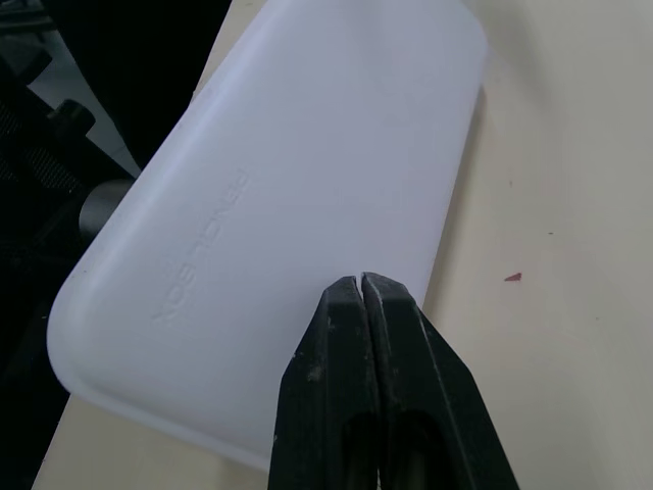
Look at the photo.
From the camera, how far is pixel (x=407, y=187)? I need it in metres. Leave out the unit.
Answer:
0.126
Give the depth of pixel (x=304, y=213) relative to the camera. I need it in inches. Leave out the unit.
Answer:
4.0
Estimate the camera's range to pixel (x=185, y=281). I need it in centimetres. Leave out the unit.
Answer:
8.3
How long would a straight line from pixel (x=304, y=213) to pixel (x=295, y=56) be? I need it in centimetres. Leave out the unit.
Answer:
4.5
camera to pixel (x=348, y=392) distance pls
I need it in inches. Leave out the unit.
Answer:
2.4
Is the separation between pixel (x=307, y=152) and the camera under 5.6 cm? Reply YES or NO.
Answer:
NO
